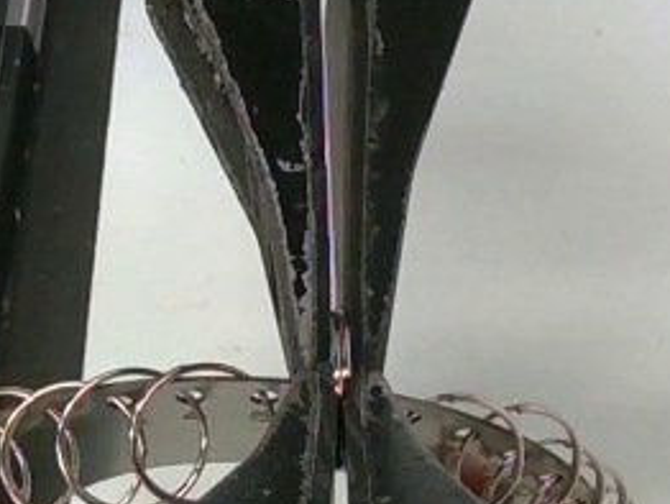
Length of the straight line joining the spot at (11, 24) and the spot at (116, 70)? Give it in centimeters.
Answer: about 5.3 cm
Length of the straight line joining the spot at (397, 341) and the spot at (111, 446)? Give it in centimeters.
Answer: about 22.8 cm
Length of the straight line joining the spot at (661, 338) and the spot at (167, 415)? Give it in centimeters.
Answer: about 26.9 cm
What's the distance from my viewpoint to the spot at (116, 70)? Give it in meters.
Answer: about 0.442 m
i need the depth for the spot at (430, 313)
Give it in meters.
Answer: about 0.384 m
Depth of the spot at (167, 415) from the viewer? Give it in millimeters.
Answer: about 156 mm
